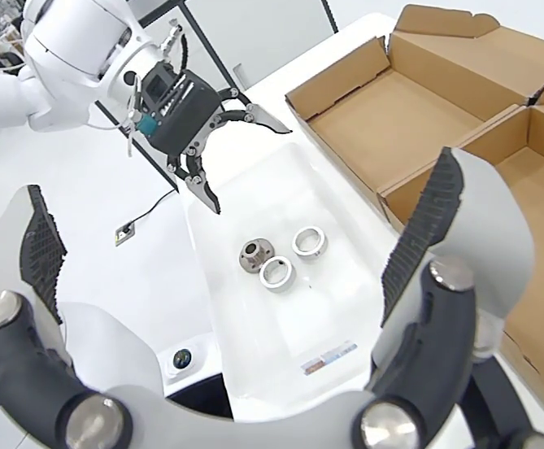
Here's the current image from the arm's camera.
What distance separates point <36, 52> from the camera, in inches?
Maybe 14.0 in.
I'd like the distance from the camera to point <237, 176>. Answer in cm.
About 75.3 cm.
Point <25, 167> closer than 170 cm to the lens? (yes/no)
No.
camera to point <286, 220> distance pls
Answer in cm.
Somewhere near 62.9 cm.
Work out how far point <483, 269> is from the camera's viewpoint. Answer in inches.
Depth: 3.3 in.
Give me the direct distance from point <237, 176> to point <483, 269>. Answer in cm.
Estimated: 68.7 cm.
